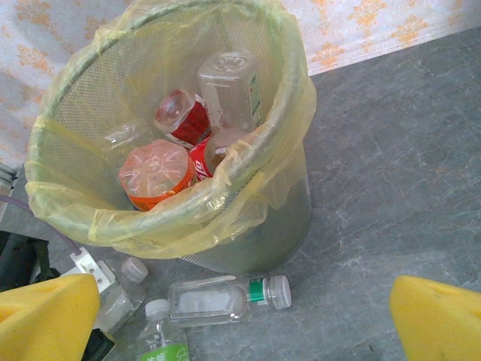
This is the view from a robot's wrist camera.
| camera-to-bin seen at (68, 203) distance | 23 cm |
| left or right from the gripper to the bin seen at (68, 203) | left |
